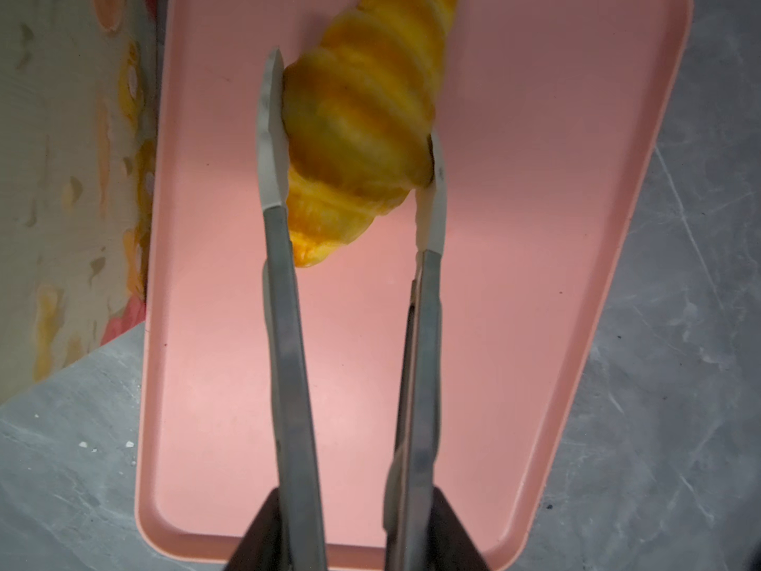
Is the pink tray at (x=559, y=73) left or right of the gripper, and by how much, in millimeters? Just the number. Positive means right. +119
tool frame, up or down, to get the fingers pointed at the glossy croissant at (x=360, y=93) up
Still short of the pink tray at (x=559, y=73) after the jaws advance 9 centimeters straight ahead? yep
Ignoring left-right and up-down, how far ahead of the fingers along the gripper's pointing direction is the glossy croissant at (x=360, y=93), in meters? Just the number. 0.083
